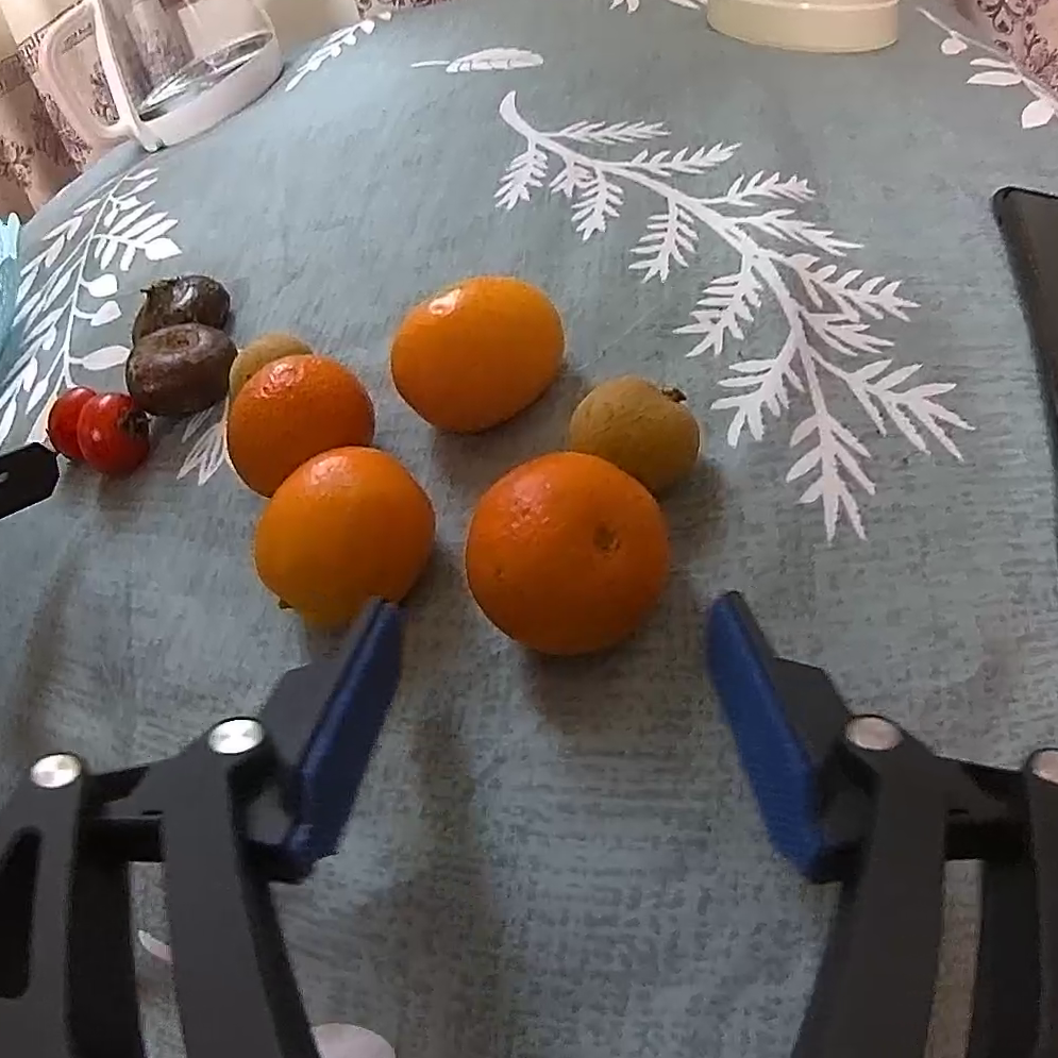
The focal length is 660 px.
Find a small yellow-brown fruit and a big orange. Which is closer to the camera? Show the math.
Small yellow-brown fruit: at (634, 421), depth: about 13.7 cm
Big orange: at (563, 541), depth: about 11.3 cm
Compare the depths: 11.3 < 13.7
Closer: big orange
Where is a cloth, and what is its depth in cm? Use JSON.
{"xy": [557, 901], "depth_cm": 9.6}
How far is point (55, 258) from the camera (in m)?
0.350
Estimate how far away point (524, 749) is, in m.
0.118
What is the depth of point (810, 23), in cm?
29.3
